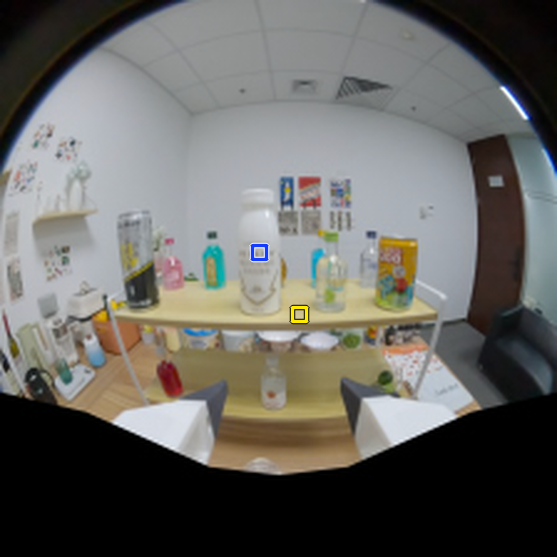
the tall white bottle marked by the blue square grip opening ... 4.6 cm
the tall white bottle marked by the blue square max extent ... 14.6 cm
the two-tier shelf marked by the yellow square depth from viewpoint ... 26.2 cm
